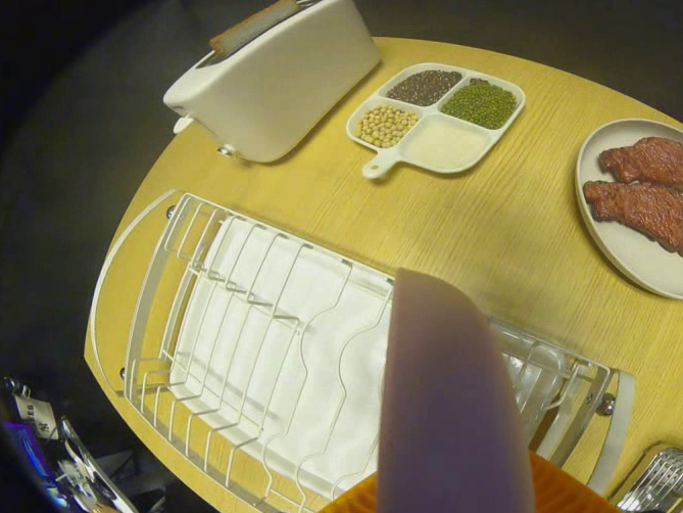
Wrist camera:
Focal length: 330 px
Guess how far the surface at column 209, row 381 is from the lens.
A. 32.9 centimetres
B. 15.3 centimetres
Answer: A
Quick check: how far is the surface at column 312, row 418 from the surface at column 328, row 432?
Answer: 2.0 centimetres
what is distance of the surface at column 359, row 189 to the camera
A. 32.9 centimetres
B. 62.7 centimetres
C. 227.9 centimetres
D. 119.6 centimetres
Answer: A
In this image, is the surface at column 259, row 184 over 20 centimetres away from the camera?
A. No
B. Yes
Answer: B
